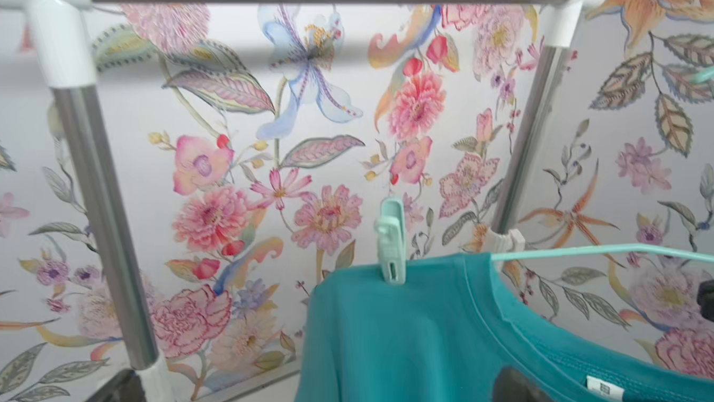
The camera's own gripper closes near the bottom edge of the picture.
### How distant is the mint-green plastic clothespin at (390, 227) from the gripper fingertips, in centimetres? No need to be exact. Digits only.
12

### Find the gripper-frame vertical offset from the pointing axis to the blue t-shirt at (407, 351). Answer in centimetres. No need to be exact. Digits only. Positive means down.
10

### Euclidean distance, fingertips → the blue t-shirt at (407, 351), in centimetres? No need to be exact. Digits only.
14

